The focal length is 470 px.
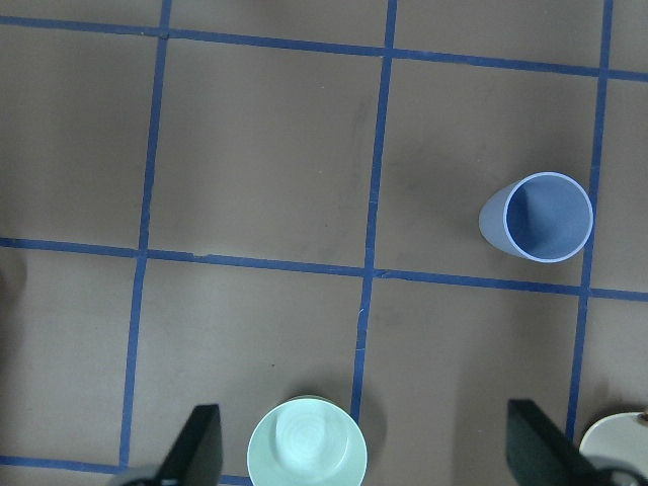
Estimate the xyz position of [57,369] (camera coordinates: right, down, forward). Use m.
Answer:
(-0.296, 0.140, 0.505)

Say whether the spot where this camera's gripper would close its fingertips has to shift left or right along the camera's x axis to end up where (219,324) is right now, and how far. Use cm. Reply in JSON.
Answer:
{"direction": "left", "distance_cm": 13.1}

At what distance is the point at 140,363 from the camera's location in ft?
1.661

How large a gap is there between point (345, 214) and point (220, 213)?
135mm

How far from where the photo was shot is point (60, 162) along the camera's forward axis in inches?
19.79

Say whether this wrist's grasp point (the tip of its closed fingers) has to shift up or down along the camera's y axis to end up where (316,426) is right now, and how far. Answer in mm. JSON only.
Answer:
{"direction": "down", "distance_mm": 143}

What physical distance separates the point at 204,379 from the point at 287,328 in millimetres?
105

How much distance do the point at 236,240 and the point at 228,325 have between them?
0.304ft

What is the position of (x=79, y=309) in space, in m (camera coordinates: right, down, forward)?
(-0.271, 0.075, 0.505)

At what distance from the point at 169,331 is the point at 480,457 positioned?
36.5 cm

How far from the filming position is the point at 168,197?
504 millimetres

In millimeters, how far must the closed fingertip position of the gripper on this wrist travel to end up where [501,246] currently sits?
340

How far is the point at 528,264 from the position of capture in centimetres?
50.9

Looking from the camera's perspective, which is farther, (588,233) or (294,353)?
(294,353)

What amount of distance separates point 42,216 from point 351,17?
0.397 m

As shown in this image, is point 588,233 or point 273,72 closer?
point 588,233

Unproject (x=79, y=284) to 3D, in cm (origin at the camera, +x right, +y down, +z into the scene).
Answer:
(-27.1, 4.8, 50.4)

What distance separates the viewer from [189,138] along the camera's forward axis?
0.504 m

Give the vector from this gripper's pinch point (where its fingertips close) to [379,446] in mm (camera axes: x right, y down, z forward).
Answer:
(43, 165, 350)

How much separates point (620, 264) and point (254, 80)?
445 millimetres

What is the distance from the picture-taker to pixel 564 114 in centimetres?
50.7

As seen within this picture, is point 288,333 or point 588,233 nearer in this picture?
point 588,233

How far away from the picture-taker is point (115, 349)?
50.6 centimetres

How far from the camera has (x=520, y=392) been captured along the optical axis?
51.0 cm

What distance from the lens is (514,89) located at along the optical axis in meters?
0.506
